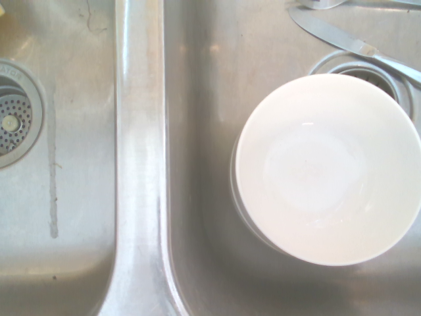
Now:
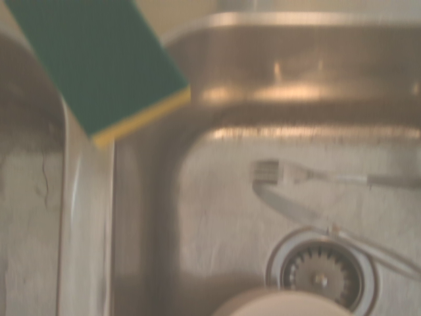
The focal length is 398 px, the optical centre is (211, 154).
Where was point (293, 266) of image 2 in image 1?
hidden
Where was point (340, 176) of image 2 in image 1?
[377, 0]
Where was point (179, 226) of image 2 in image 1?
[217, 51]
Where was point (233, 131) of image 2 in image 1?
out of view
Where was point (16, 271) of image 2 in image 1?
[63, 91]
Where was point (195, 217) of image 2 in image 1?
[232, 42]
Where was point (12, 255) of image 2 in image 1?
[59, 76]
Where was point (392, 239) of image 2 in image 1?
out of view
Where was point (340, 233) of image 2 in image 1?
[376, 56]
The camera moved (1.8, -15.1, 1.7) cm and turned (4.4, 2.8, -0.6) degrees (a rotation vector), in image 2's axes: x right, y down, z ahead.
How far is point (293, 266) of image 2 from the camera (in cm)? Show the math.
Same point in image 1: hidden, so can't triangulate
Depth ≈ 41.6 cm
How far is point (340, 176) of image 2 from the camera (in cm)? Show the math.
Same point in image 1: (377, 0)
Lens distortion: small
Without the rotation = (377, 0) rotated by (-4.4, -2.8, 0.6) degrees = (352, 38)
Disparity in y = 38 - 176 = -138 px
Pixels from centre = 38 - 154 = -116 px
Depth = (focal length · move down - pixels from centre · move ahead) / disparity = (398 · (-15.1) - (-116) · 1.7) / (-138) = (-6009.8 - (-197.2)) / (-138) = -5812.6 / (-138) = 42.1 cm
